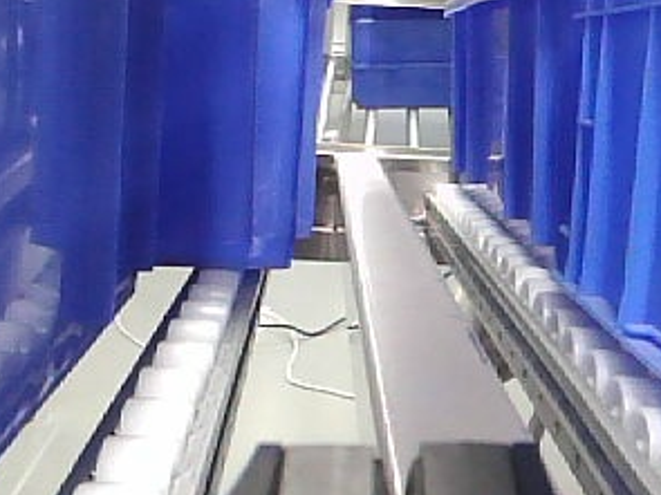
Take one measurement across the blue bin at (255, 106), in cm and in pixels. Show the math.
Real size ≈ 7.5 cm
Edges: (170, 98), (317, 112)
Size in the image = √((317 − 170)² + (112 − 98)²) = 148 px
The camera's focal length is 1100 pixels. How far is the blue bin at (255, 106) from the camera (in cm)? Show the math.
Depth = focal length × real size ÷ size in the image = 1100 × 7.5 ÷ 148 = 55.7 cm
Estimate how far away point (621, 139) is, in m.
0.453
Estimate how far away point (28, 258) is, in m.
0.321
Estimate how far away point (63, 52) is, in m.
0.323
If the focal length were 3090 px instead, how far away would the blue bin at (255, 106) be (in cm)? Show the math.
Depth = focal length × real size ÷ size in the image = 3090 × 7.5 ÷ 148 = 156.6 cm
